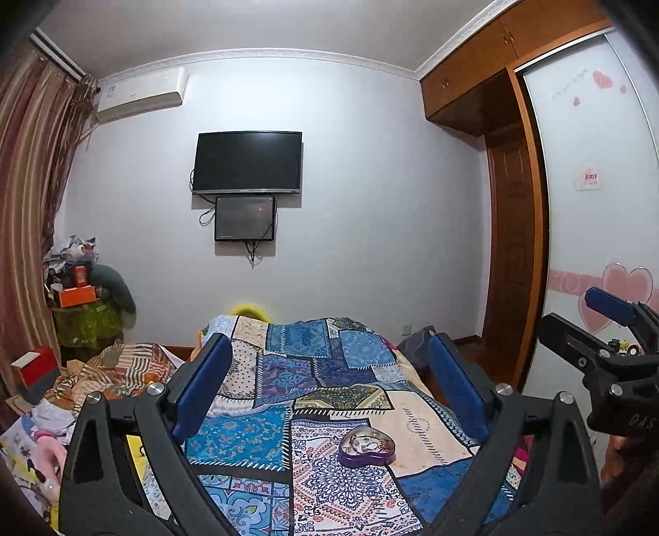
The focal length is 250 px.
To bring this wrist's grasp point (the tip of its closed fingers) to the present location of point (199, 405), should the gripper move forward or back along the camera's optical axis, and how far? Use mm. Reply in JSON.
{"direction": "back", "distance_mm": 48}

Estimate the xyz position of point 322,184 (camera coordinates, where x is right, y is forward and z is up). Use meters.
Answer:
(-0.054, 1.709, 0.571)

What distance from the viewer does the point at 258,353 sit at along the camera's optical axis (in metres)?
0.831

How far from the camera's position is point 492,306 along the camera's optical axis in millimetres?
1969

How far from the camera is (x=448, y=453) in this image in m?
0.346

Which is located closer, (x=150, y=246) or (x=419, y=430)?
(x=419, y=430)

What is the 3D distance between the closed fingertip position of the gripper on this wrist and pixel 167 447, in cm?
9.7

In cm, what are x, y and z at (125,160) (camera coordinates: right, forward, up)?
(-158.6, 134.1, 81.5)

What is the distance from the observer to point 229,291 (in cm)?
163.4

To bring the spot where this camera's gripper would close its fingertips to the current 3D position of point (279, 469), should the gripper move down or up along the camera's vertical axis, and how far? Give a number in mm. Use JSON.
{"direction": "down", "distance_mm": 310}

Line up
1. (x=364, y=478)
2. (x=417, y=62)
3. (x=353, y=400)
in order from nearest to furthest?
(x=364, y=478) < (x=353, y=400) < (x=417, y=62)

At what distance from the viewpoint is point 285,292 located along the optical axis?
67.83 inches

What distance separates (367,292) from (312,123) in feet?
4.362

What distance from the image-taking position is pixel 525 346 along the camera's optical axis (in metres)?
0.994

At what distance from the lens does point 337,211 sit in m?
1.752

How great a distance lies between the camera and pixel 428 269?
1.965m

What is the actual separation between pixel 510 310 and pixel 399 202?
1.326 m

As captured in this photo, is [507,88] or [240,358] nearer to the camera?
[240,358]

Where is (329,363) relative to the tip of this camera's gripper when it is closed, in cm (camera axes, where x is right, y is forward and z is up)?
(-0.3, 76.1, -32.6)

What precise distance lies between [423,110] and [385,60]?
57.8cm

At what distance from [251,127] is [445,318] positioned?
2.219 metres

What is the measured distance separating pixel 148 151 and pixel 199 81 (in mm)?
686

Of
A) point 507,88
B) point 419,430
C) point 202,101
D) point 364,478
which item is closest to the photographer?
point 364,478

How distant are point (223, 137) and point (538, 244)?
6.488ft

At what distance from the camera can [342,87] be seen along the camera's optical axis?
166.8 centimetres

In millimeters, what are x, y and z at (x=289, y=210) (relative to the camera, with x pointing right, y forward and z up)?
(-276, 1675, 378)

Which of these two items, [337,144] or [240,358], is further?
[337,144]
